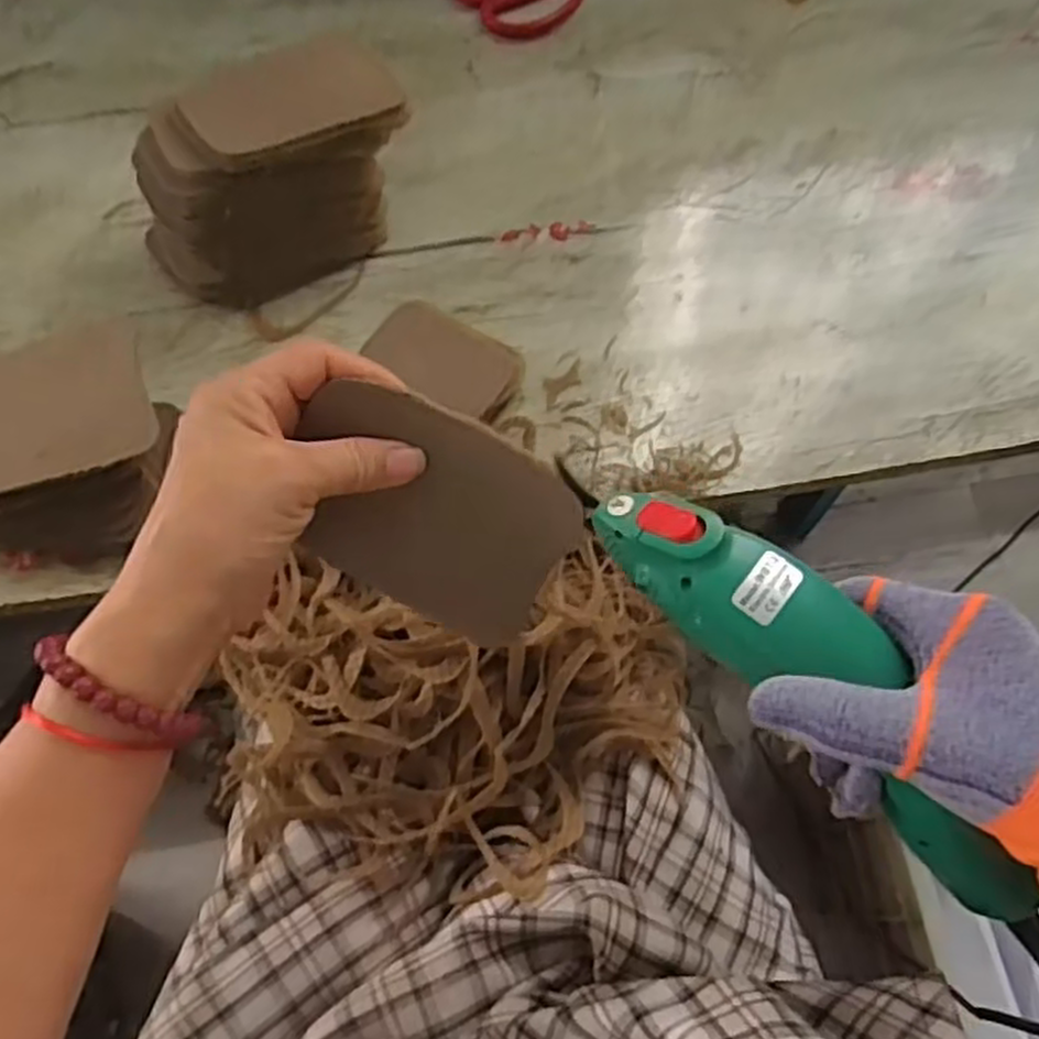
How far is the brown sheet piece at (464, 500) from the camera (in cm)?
35.4
